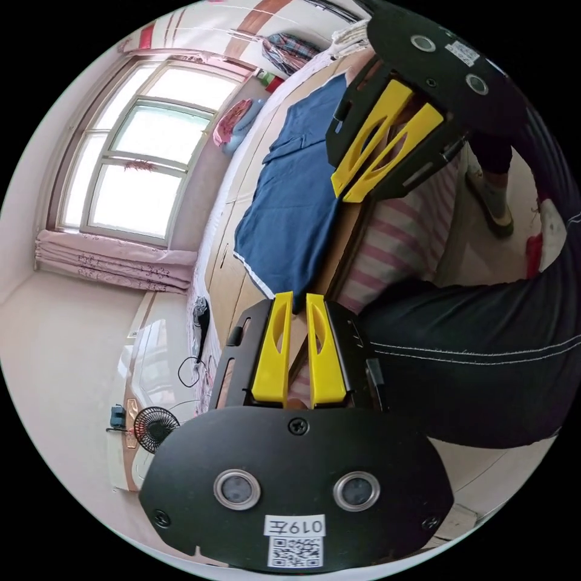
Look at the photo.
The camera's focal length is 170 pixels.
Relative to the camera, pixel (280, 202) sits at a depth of 51.6 centimeters.
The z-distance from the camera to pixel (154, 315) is 246.8 centimeters.
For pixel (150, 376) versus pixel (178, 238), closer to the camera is pixel (150, 376).
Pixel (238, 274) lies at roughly 78.6 centimeters from the camera.
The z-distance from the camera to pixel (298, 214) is 43.3 centimeters.
